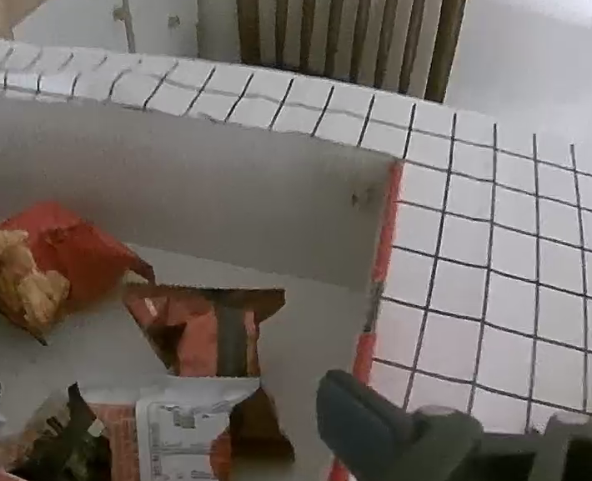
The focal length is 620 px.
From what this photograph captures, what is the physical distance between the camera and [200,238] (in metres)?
0.374

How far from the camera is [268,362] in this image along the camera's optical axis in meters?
0.337

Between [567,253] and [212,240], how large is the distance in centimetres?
25.1

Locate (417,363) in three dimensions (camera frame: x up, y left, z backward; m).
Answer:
(-0.069, -0.071, -0.348)

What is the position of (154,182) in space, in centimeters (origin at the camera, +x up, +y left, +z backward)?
(3.4, 8.1, -35.2)

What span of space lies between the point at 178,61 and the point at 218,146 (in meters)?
0.265

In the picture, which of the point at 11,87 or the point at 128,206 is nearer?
the point at 128,206

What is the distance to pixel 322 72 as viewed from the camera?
1.154 meters

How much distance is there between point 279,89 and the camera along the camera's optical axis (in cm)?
53.1

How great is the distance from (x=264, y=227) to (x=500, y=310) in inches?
6.25

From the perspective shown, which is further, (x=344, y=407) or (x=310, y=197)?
(x=310, y=197)

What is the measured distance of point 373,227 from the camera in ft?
1.118

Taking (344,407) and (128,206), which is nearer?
(344,407)

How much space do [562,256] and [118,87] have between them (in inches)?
15.17

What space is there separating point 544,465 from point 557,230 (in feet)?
1.284

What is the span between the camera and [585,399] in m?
0.335

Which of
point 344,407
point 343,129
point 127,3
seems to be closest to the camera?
point 344,407

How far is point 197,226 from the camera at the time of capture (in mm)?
368

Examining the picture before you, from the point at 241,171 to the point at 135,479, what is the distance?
0.565ft

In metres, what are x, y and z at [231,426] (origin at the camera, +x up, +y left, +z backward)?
(-0.084, 0.027, -0.271)

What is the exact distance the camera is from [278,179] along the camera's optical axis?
0.335 m

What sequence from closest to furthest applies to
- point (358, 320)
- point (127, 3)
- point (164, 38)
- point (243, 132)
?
point (243, 132), point (358, 320), point (127, 3), point (164, 38)

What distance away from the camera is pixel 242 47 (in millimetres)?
1165
